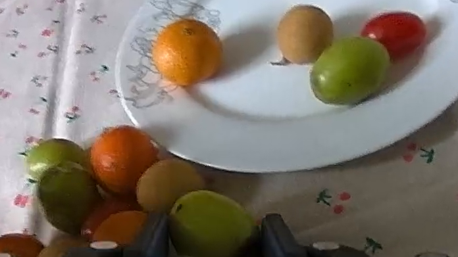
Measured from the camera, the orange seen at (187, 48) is 23.8 cm away.
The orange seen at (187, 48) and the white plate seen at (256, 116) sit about 4.8 cm from each other.
